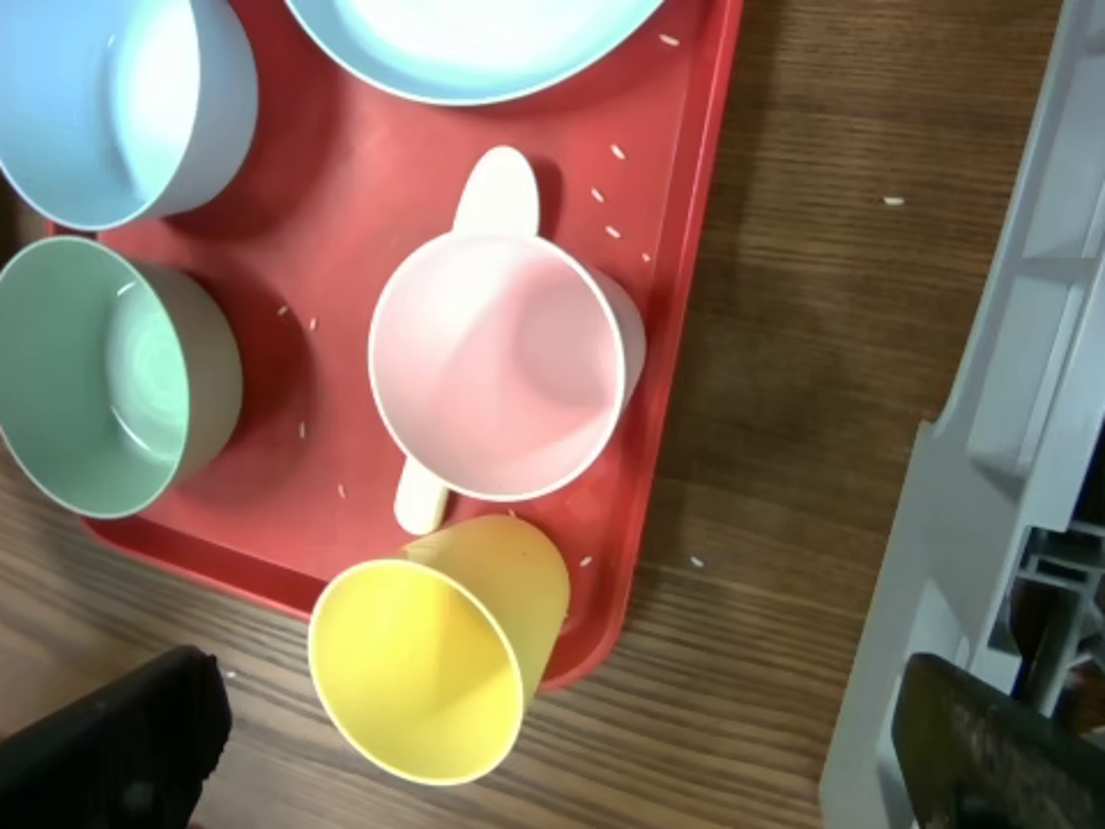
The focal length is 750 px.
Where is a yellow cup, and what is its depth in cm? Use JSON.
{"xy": [433, 625], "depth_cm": 29.2}
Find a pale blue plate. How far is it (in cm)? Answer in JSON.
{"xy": [454, 54], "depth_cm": 27.6}
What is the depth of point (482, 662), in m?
0.294
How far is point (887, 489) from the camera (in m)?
0.259
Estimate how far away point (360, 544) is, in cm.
33.5
